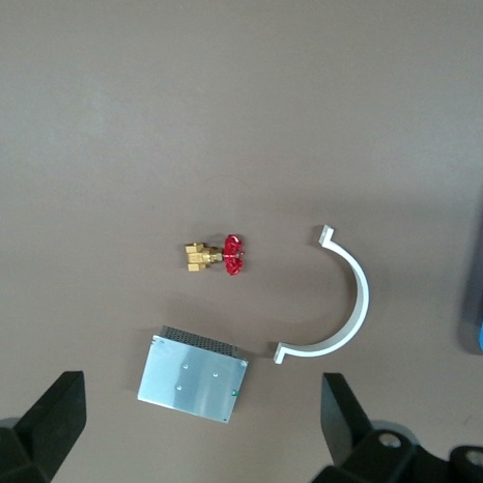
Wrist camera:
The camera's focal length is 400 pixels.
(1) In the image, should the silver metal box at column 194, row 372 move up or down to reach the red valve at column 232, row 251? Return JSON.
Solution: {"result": "up"}
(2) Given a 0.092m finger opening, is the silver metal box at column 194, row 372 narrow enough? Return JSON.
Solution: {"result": false}
